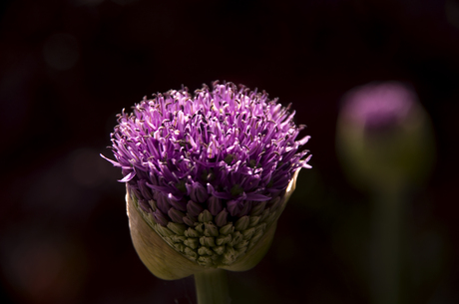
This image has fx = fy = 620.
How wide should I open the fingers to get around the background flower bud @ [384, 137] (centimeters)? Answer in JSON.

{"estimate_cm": 4.8}

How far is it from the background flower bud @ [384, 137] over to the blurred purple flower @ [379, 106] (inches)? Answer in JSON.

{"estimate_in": 0.9}

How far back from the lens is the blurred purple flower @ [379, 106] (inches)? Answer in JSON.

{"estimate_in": 12.5}

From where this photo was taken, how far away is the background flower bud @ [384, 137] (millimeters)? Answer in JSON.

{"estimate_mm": 300}

